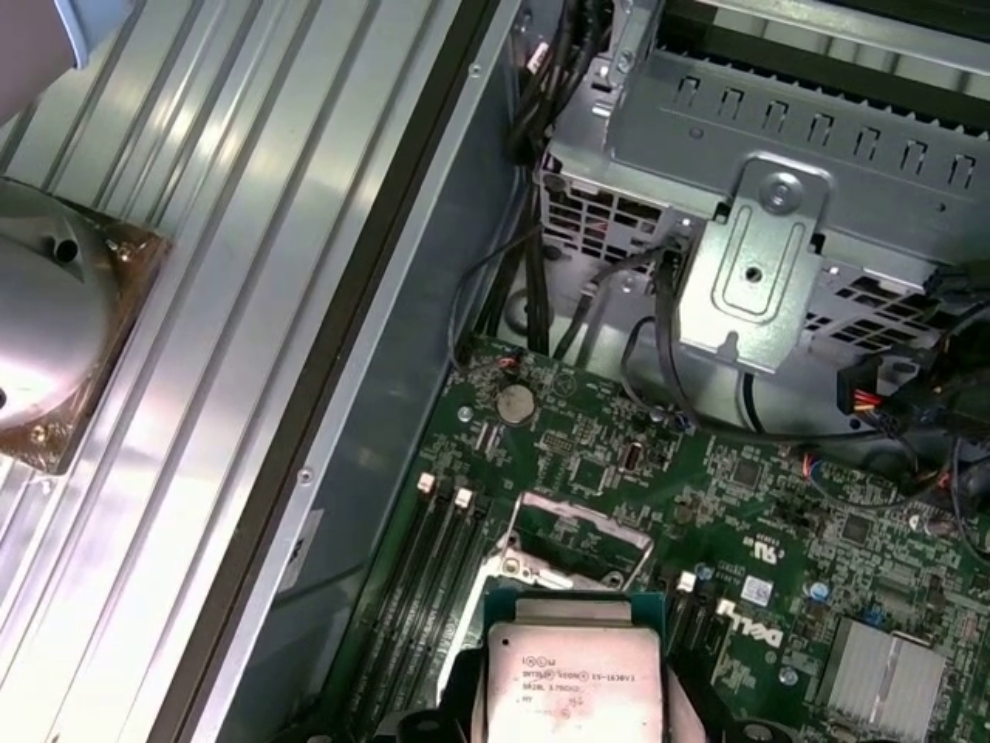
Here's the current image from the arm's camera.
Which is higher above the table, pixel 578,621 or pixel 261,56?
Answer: Pixel 578,621.
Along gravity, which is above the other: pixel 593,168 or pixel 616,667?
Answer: Pixel 616,667.
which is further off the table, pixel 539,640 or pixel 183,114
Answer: Pixel 539,640.
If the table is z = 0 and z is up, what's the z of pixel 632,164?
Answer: 4.2 centimeters.
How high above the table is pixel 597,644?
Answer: 12.6 centimeters.
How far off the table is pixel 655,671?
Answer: 12.7 centimeters.
